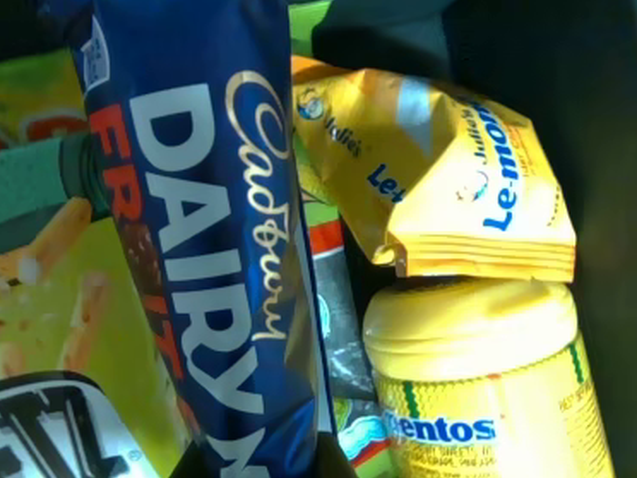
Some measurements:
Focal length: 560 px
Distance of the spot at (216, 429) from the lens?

6.6 cm

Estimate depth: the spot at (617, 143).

13.5 cm

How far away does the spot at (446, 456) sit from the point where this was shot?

14.2 cm

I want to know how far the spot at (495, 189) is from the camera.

13.5 cm

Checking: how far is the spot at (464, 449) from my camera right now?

14.0 cm

